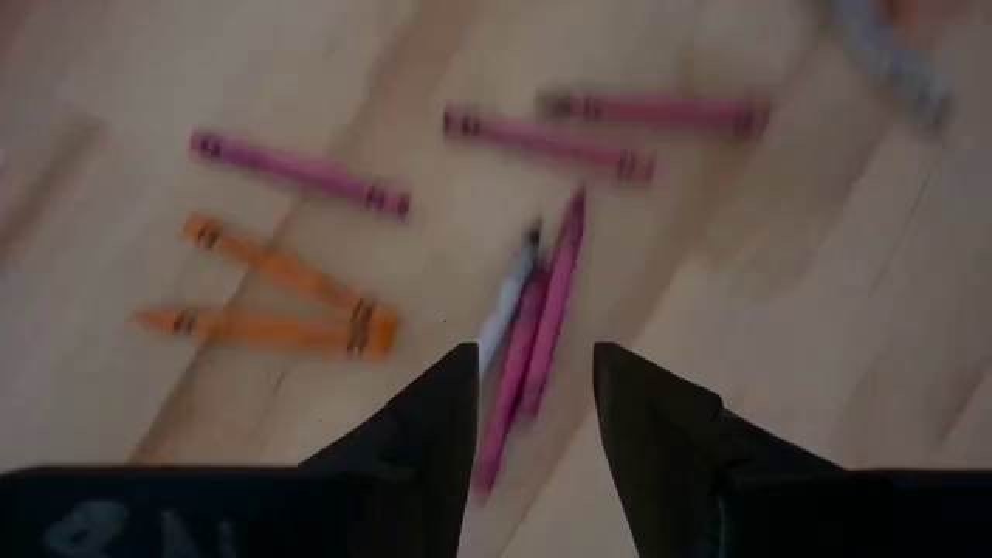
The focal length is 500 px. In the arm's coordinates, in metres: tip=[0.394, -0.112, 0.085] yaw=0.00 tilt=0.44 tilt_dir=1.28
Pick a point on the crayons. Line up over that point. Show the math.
Crayons: pixel (527, 349)
Going straight down, the gripper lands at: (497, 349)
Offset right in the image ≈ 0.011 m
Offset up in the image ≈ 0.000 m
Image right, in the arm's axes = (cos(yaw), sin(yaw)) = (cos(0.00), sin(0.00)) = (1.000, 0.000)
Image up, in the arm's axes = (-sin(yaw), cos(yaw)) = (0.000, 1.000)
Move = offset right × image right + offset up × image up = 0.011 × (1.000, 0.000) + 0.000 × (0.000, 1.000) = (0.011, 0.000) m
Target = tip + move = (0.394, -0.112) + (0.011, 0.000) = (0.405, -0.112) m
Distance to move = √(0.011² + 0.000²) = 0.011 m
Lined up already (within 0.02 m)? 0.011 < 0.02, so yes
